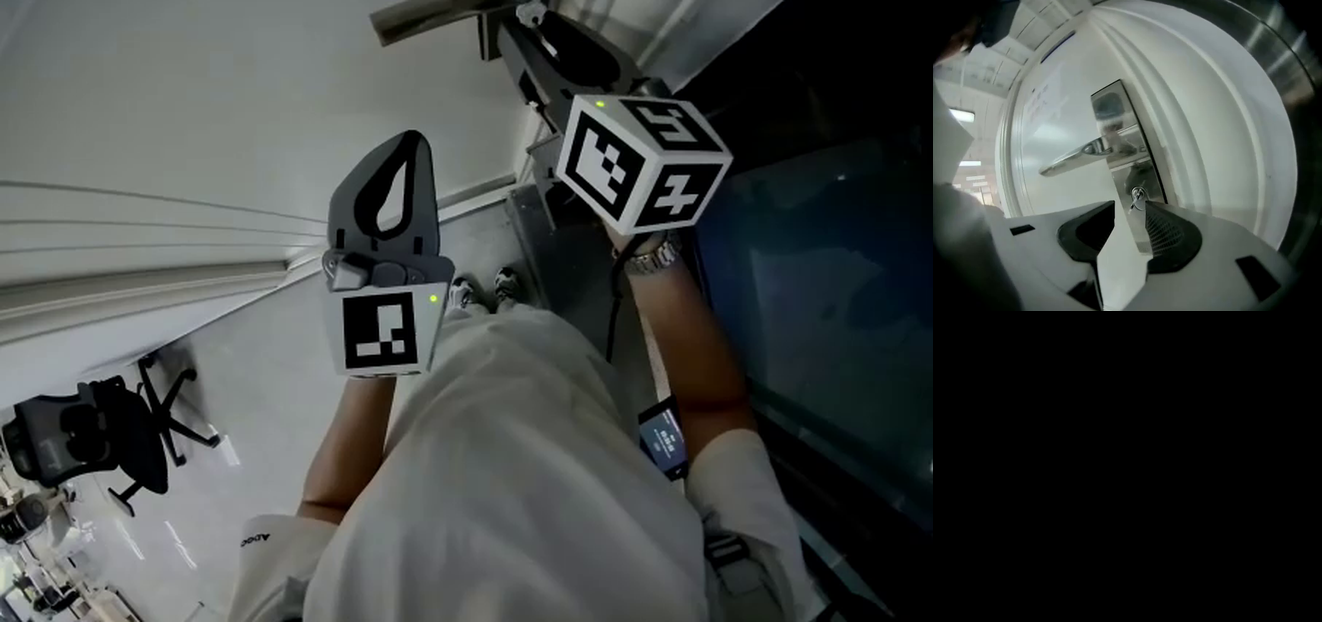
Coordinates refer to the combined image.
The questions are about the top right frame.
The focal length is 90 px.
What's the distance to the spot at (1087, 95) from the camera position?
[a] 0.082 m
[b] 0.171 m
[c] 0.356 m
[b] 0.171 m
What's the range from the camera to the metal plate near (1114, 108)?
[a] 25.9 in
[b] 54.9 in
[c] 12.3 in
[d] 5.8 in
[d] 5.8 in
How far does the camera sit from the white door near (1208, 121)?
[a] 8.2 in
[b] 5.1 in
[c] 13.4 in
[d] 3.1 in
[d] 3.1 in
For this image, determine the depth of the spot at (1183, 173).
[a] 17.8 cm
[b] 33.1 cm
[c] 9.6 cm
[c] 9.6 cm
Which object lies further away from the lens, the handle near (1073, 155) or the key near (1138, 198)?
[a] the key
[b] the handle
[a] the key
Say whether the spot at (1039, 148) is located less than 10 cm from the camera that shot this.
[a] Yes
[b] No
[b] No
